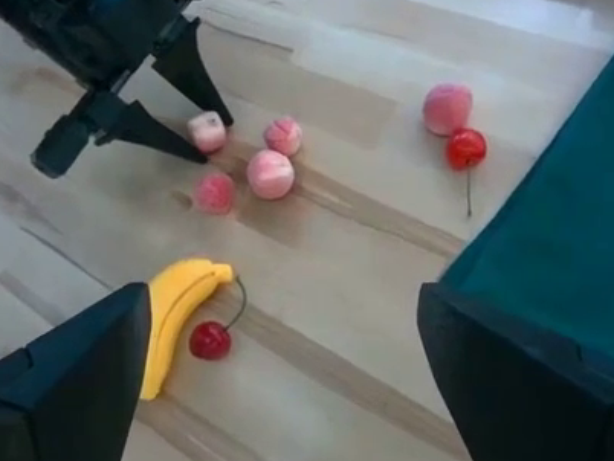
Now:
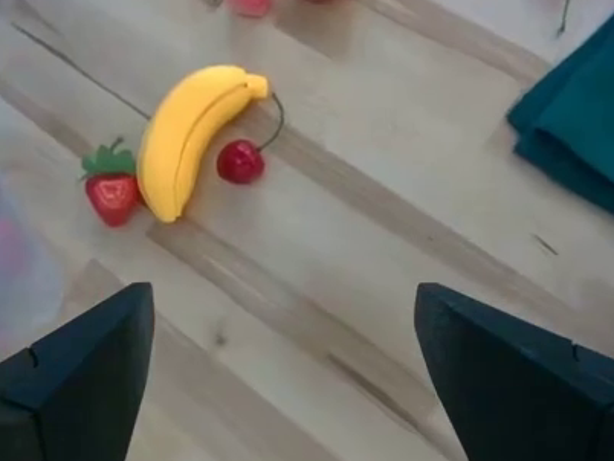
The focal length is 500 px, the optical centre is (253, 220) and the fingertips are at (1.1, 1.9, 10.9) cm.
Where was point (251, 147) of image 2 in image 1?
[219, 326]
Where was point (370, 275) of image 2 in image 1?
[334, 444]
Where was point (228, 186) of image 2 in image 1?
[200, 363]
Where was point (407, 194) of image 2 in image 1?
[357, 361]
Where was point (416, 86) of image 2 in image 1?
[357, 265]
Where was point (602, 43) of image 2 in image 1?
[503, 223]
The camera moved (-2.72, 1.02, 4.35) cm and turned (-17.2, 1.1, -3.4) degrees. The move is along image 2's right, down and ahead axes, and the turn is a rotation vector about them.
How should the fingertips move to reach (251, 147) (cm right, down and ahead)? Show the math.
Same point in image 1: (219, 326)
Lens distortion: small
Corrected for the turn = (219, 326) rotated by (17.2, -1.1, 3.4) degrees = (208, 172)
Disparity in x = 208 − 251 = -43 px
Pixels from centre = 208 − 253 = -45 px
Depth = (focal length × move right − pixels from centre × move ahead) / disparity = (500 × (-2.72) − (-45) × 4.35) / (-43) = (-1360 − (-195.75)) / (-43) = -1164.25 / (-43) = 27.1 cm
Right of the camera = (x − centre x) × depth / focal length = (251 − 253) × 27.1 / 500 = -0.1 cm
Down from the camera = (y − centre y) × depth / focal length = (147 − 220) × 27.1 / 500 = -4.0 cm
From the fingertips = (right, down, depth) − fingertips = (-0.1, -4.0, 27.1) − (1.1, 1.9, 10.9) = (-1.2, -5.9, 16.2) cm
Between the fingers? no
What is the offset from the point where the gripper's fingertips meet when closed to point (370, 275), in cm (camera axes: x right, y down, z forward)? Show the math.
Same point in image 1: (334, 444)
Lens distortion: small
Corrected for the turn = (334, 444) rotated by (17.2, -1.1, 3.4) degrees = (310, 284)
Disparity in x = 310 − 370 = -60 px
Pixels from centre = 310 − 253 = 57 px
Depth = (focal length × move right − pixels from centre × move ahead) / disparity = (500 × (-2.72) − 57 × 4.35) / (-60) = (-1360 − 247.95) / (-60) = -1607.95 / (-60) = 26.8 cm
Right of the camera = (x − centre x) × depth / focal length = (370 − 253) × 26.8 / 500 = 6.3 cm
Down from the camera = (y − centre y) × depth / focal length = (275 − 220) × 26.8 / 500 = 2.9 cm
From the fingertips = (right, down, depth) − fingertips = (6.3, 2.9, 26.8) − (1.1, 1.9, 10.9) = (5.2, 1.0, 15.9) cm
Between the fingers? no
